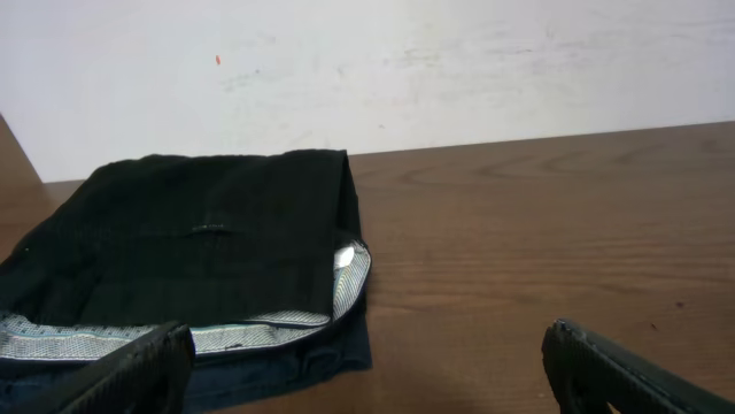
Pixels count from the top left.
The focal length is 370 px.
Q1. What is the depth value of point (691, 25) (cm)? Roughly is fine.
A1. 53

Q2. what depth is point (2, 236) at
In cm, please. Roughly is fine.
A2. 48

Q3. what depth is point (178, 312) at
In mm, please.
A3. 248

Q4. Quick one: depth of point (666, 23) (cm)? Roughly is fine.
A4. 52

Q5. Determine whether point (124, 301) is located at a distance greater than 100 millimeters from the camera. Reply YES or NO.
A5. YES

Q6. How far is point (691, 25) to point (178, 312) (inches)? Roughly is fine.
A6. 29

